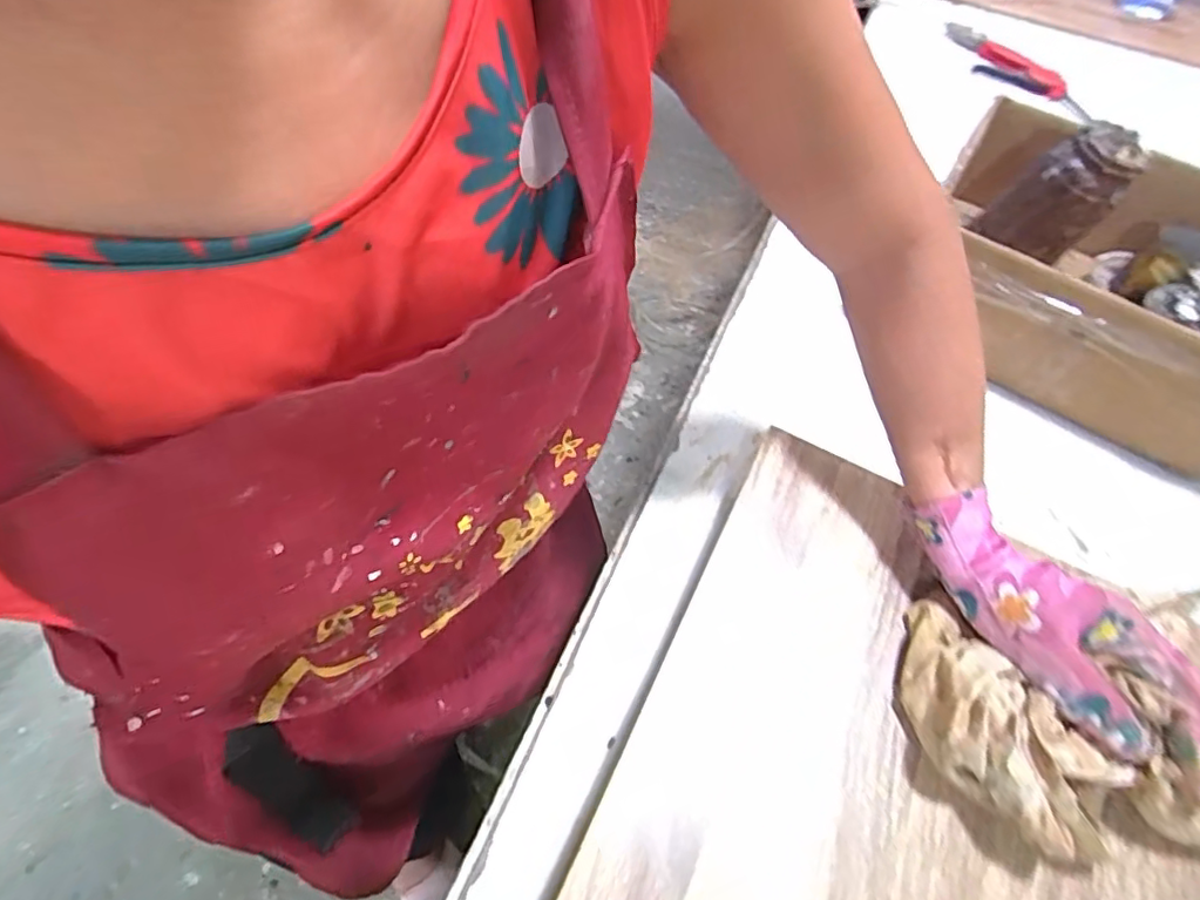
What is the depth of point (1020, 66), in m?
0.94
